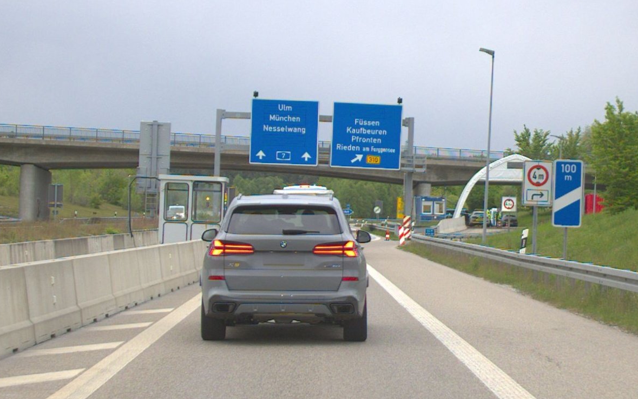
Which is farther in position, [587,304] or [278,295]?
[587,304]

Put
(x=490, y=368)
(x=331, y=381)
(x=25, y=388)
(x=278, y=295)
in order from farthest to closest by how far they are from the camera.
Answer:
(x=278, y=295) → (x=490, y=368) → (x=331, y=381) → (x=25, y=388)

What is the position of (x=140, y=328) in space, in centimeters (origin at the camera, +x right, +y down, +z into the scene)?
(-235, 168, 2439)

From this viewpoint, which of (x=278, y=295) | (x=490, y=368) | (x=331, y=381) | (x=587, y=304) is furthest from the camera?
(x=587, y=304)

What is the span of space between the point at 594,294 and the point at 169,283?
7838 millimetres

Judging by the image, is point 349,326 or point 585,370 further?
point 349,326

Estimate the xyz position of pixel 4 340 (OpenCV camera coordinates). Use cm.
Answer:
(-314, 140, 1849)

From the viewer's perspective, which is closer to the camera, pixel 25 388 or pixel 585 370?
pixel 25 388

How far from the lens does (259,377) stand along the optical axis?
1743 cm

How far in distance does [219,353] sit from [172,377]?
123 inches

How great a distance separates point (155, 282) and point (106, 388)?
15.4m

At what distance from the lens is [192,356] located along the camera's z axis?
19.5 meters

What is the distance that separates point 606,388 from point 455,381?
1.41 meters

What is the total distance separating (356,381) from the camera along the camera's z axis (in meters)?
17.1

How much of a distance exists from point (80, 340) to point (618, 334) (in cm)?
721

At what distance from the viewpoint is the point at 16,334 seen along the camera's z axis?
1912 cm

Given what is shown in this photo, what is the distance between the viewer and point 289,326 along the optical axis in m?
21.2

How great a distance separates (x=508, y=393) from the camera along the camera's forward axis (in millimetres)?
16021

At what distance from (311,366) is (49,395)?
3855 millimetres

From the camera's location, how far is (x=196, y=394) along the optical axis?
15.7m

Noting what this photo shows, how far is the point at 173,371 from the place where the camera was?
17979 mm

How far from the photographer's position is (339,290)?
20809 mm

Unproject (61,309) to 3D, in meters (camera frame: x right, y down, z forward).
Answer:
(-3.07, 1.31, 22.17)
